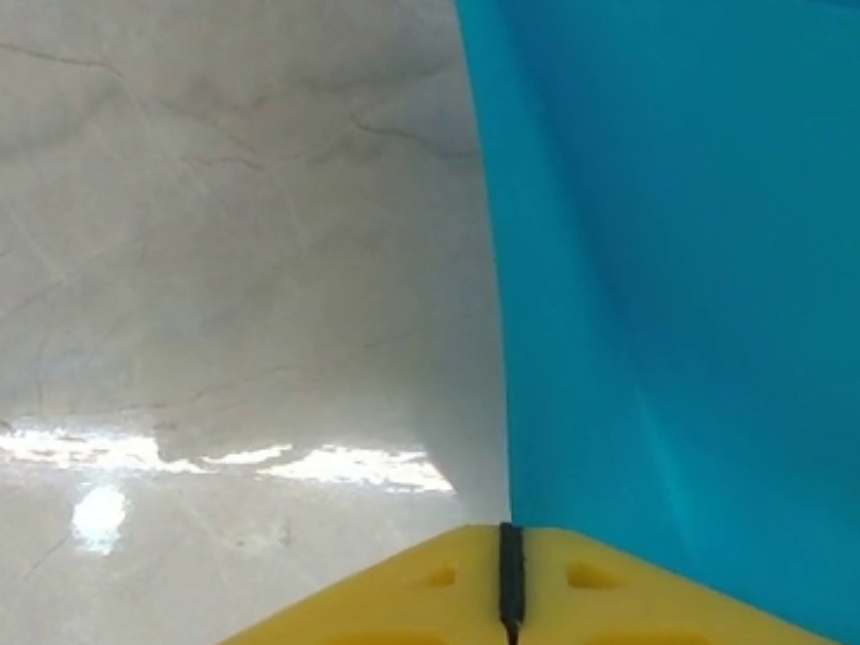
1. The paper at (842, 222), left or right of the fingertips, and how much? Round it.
Right: 2 in.
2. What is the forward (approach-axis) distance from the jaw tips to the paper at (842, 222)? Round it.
Around 2 in.
